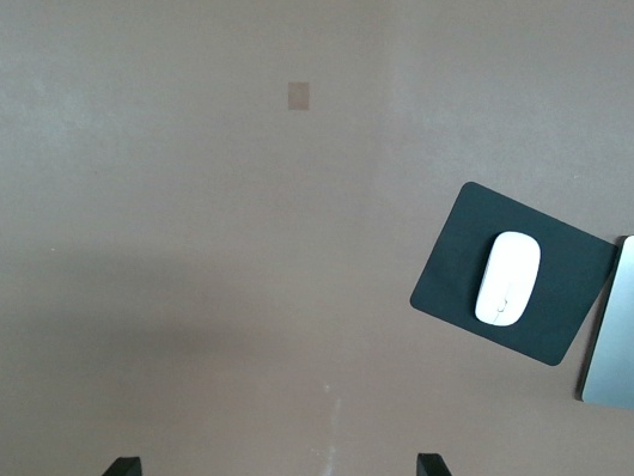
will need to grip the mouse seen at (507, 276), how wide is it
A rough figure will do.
About 6 centimeters.

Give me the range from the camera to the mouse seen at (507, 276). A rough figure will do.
I'd estimate 53 centimeters.

